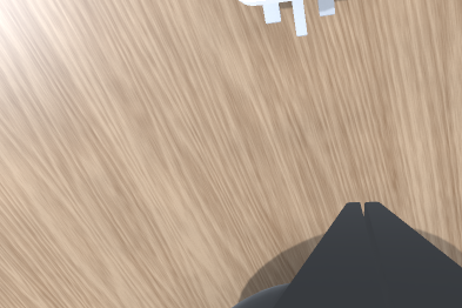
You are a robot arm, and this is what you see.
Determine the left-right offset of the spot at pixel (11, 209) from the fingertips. Centering the tool tip on the spot at pixel (11, 209) calls for a sideways translation of 164 millimeters left.
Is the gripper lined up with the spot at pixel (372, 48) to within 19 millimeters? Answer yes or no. No.
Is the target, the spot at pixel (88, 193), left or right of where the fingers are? To bring the tool in line with the spot at pixel (88, 193), nudge it left.
